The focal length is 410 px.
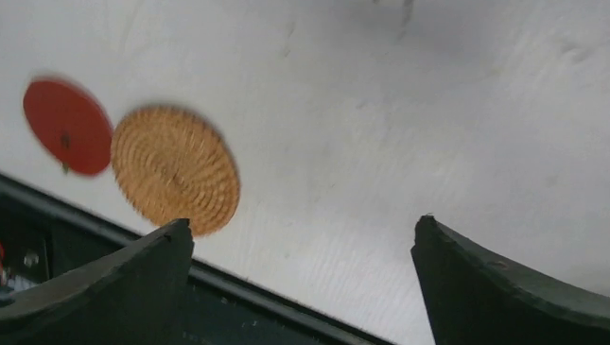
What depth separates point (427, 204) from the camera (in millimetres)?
259

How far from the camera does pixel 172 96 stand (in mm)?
281

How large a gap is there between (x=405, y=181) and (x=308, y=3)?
12.1 centimetres

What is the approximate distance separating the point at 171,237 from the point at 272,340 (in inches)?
10.74

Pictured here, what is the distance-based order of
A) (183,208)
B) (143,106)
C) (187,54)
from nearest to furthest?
(187,54)
(143,106)
(183,208)

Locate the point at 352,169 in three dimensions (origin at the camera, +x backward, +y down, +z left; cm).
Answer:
(-26.5, -0.2, -3.0)

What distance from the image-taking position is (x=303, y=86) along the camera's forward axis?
25.1 cm

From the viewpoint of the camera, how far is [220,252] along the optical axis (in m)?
0.331

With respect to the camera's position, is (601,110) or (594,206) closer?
(601,110)

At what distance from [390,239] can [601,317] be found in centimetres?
21.8

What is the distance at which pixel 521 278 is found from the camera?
0.090m

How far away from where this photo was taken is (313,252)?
30.2cm

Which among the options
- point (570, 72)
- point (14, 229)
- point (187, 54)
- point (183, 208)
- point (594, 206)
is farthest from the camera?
point (14, 229)

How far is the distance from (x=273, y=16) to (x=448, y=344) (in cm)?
19.5

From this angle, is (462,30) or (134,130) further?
(134,130)

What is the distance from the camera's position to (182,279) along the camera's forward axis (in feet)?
0.450

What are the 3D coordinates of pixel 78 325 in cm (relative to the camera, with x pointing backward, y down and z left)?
(-7.5, 2.8, 4.2)

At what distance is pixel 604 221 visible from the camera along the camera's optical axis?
23.1 centimetres

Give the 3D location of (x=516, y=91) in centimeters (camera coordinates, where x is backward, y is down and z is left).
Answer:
(-21.6, -4.3, -11.3)

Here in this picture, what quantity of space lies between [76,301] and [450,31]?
207 mm

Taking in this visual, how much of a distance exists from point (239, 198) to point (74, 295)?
22.4 centimetres

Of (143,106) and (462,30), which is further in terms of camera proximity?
(143,106)

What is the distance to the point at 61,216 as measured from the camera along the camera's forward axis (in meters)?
0.385
